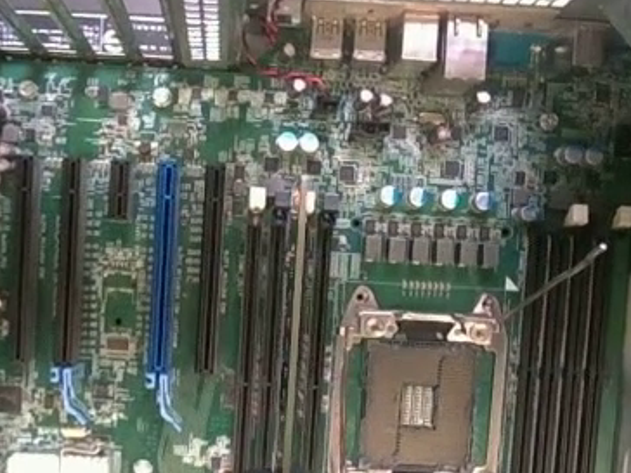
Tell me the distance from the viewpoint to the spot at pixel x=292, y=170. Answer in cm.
30.3

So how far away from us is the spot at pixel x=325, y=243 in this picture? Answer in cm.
29.8

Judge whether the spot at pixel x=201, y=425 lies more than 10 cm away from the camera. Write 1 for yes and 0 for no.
1

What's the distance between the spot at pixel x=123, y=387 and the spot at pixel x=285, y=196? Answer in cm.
10.9

